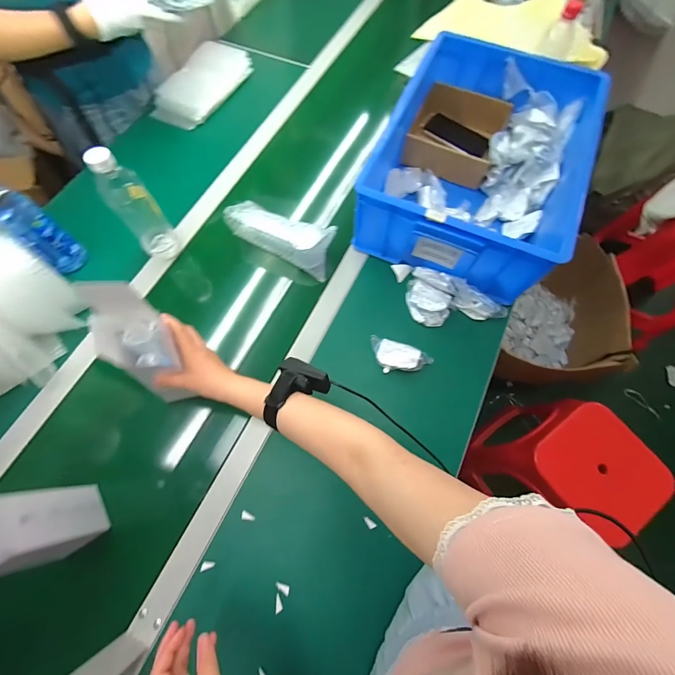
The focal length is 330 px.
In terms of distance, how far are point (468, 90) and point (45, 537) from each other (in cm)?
107.8

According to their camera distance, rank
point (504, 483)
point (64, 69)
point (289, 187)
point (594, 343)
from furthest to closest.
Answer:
1. point (289, 187)
2. point (594, 343)
3. point (504, 483)
4. point (64, 69)

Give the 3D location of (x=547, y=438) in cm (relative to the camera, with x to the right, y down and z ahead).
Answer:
(54.0, 25.9, 86.6)

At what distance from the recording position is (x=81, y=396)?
631 mm

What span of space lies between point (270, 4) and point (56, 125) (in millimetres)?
828

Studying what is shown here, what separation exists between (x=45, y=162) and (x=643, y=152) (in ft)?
6.99

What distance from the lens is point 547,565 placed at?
0.18 m

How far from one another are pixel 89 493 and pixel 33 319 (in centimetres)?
30.8

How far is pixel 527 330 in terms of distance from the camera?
1278 mm

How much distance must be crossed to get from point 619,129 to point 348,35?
45.56 inches

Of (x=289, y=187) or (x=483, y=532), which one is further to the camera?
(x=289, y=187)

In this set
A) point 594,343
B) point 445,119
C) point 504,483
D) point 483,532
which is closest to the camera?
point 483,532

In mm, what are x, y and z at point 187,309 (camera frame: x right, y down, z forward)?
(-373, -71, 825)

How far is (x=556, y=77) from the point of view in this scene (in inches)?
25.94

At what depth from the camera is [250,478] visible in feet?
1.73

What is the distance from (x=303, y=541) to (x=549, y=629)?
434 mm

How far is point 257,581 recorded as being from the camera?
47.8cm

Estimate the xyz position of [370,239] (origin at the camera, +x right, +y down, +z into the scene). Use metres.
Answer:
(0.064, -0.190, 0.644)

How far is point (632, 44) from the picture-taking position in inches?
43.49

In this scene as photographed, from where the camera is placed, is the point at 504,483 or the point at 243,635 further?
the point at 504,483

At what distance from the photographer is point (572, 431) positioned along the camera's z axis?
2.839 ft

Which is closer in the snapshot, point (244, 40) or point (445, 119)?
point (445, 119)

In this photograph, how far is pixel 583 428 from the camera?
865 millimetres
